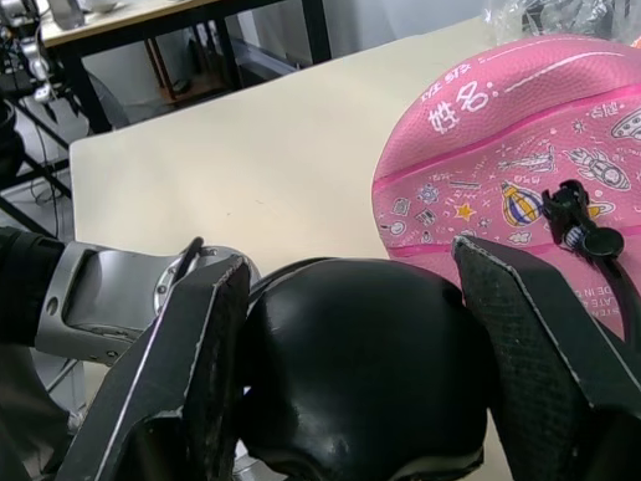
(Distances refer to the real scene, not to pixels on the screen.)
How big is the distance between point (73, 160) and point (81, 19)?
91.8 cm

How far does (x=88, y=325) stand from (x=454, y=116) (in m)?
0.212

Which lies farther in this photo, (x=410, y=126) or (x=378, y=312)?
(x=410, y=126)

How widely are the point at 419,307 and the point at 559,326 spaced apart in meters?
0.024

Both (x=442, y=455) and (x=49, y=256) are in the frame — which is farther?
(x=49, y=256)

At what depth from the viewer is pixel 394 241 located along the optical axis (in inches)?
10.56

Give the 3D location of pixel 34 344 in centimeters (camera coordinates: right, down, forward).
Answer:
(-15.0, 5.5, 24.7)

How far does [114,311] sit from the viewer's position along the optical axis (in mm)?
252

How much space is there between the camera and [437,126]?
0.240 meters

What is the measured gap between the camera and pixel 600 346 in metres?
0.062

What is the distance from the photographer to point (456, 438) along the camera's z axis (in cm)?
7.1

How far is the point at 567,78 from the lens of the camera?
21.6 cm

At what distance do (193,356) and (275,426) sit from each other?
0.019 meters

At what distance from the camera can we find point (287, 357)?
7.7 centimetres

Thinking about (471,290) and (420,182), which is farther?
(420,182)

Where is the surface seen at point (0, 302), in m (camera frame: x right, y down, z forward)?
(-0.155, 0.030, 0.229)

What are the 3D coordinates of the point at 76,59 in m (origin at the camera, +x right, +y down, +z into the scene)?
(-0.664, -0.493, 1.284)

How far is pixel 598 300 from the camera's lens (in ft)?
0.710

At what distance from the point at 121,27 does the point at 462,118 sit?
1.325m

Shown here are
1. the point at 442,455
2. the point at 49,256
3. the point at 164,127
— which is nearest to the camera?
the point at 442,455

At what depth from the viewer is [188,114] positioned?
723 millimetres

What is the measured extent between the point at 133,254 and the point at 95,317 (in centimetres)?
3.9

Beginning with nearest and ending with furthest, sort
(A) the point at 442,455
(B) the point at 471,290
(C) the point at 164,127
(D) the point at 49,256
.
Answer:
(A) the point at 442,455, (B) the point at 471,290, (D) the point at 49,256, (C) the point at 164,127
